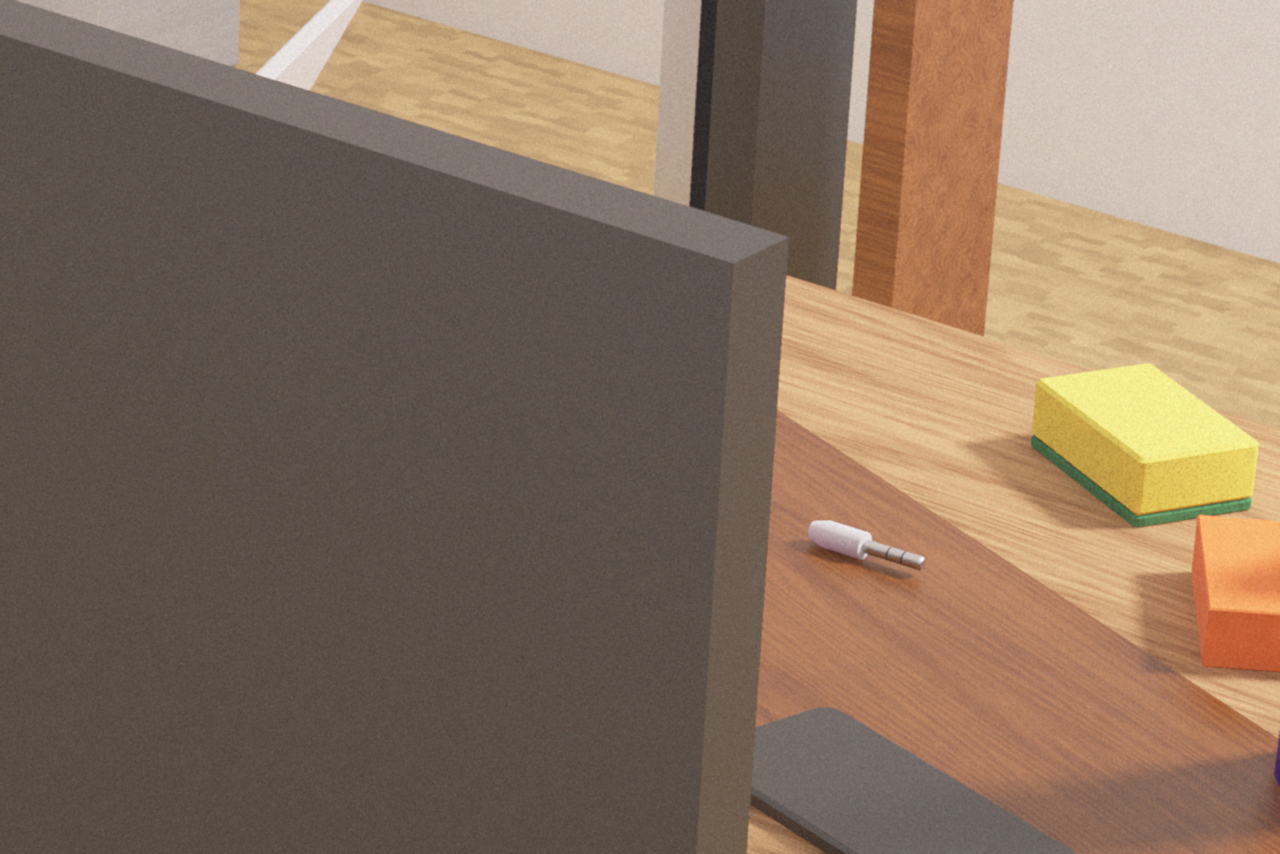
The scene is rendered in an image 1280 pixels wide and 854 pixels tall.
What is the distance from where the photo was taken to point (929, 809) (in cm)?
176.4

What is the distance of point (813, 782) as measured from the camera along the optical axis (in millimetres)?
1780

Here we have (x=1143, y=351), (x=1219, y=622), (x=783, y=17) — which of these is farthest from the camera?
(x=1143, y=351)

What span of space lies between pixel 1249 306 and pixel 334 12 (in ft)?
9.02

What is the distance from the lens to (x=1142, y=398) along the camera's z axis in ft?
6.85

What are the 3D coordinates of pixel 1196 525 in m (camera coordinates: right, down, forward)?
(0.249, 0.044, 1.988)

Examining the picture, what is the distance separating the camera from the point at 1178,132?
485.5 centimetres

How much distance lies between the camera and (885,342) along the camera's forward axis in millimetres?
2227

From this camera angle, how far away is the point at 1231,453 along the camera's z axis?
204.4 cm

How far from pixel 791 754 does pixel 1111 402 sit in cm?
35.4

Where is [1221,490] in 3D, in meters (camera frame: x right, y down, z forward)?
(0.269, 0.029, 2.050)

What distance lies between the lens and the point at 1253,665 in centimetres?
190.9

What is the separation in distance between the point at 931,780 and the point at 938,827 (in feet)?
0.13

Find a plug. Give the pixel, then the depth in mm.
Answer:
[859, 544], 1986 mm

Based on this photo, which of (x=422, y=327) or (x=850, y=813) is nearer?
(x=422, y=327)

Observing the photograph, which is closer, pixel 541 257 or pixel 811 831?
pixel 541 257

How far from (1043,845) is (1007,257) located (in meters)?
3.09

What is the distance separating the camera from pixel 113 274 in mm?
1009
